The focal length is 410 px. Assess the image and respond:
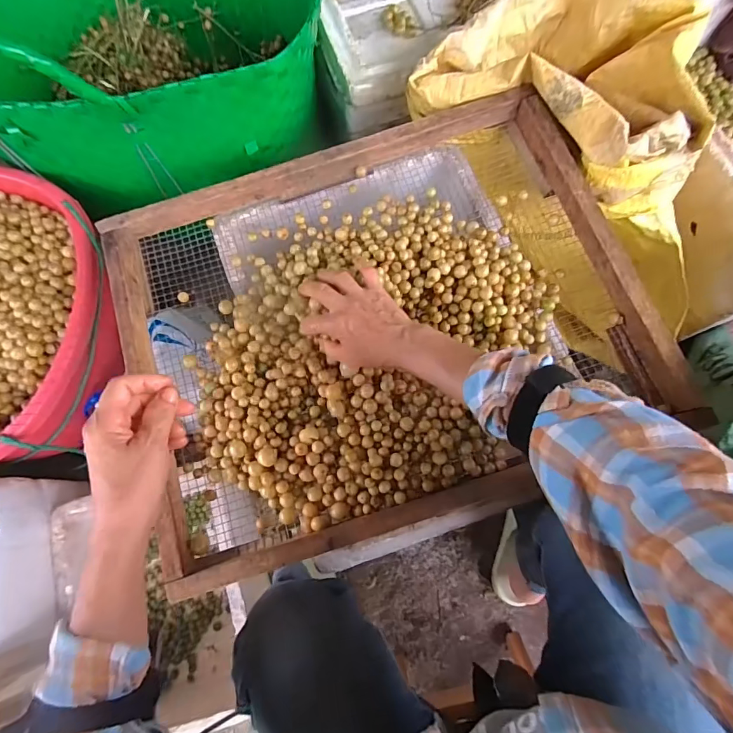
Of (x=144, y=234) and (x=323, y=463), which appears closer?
(x=323, y=463)

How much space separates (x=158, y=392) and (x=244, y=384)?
14.9 centimetres

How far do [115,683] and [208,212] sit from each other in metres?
0.491

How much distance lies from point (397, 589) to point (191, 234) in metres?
0.647

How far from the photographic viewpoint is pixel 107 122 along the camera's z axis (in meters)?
0.538

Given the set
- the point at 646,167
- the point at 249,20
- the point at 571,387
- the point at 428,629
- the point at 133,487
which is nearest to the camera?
the point at 133,487

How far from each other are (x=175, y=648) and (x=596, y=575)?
2.241 feet

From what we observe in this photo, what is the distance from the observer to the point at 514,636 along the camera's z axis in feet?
2.198

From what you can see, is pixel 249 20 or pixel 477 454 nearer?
pixel 477 454

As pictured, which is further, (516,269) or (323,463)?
(516,269)

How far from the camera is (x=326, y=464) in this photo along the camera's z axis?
1.478 ft

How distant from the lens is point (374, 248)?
1.658 ft

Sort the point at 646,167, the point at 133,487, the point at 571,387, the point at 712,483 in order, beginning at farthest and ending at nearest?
the point at 646,167 → the point at 571,387 → the point at 133,487 → the point at 712,483

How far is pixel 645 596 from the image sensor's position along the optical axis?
0.249 meters

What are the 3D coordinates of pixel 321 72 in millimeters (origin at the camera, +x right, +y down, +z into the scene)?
(-81, -513, 745)

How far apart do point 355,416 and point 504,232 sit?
0.986 ft

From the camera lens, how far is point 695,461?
246mm

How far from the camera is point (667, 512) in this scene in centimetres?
24.4

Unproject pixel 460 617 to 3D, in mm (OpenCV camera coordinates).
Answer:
(157, 425, 691)

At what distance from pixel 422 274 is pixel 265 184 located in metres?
0.235

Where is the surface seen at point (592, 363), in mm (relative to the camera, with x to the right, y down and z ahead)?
(255, -3, 477)

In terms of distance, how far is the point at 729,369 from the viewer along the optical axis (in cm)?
69.8

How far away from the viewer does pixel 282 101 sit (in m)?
0.570
